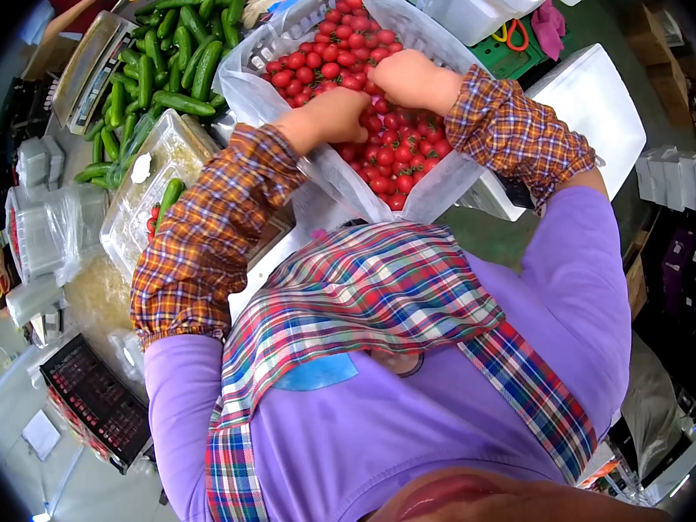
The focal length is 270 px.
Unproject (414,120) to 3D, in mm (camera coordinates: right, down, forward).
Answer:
(101, -214, 358)

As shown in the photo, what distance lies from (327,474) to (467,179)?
33.4 cm

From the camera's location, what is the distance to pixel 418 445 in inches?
4.99

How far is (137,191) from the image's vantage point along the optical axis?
365 mm

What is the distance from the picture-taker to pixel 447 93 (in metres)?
0.234

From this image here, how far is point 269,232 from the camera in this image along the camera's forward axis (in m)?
0.462

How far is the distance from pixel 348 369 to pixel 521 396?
120 mm

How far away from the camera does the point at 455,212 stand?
1.189 m

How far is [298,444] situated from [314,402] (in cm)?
3.1

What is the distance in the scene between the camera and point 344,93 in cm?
27.9

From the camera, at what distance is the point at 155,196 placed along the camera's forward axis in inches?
14.81

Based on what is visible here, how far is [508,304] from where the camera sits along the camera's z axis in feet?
0.569

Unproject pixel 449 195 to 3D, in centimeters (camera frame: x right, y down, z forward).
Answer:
(12.5, -8.1, 30.5)

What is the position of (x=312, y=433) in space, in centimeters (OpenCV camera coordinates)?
(-2.3, 10.7, 14.0)

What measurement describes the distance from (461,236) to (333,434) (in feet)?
4.136

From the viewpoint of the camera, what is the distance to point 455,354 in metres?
0.165

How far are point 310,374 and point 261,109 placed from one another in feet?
1.023
